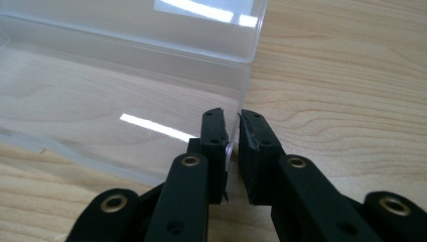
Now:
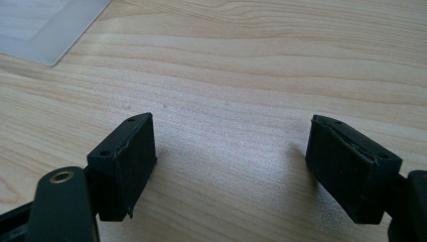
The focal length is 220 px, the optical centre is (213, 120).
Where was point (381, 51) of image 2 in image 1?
out of view
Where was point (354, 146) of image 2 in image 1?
on the gripper
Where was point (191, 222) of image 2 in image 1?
out of view
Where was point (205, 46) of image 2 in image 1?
hidden
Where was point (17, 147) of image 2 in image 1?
out of view
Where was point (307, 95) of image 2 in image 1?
out of view
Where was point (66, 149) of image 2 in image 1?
out of view
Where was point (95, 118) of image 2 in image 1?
out of view
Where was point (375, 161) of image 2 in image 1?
on the gripper
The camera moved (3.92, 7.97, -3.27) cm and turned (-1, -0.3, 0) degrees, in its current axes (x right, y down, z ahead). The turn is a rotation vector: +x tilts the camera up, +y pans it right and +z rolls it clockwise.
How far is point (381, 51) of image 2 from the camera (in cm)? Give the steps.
Match in image 1: out of view, so can't triangulate
Depth by eye ≈ 13.8 cm
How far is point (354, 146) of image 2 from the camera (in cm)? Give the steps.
Match in image 1: it moves with the camera, so can't triangulate
Depth by eye ≈ 6.7 cm
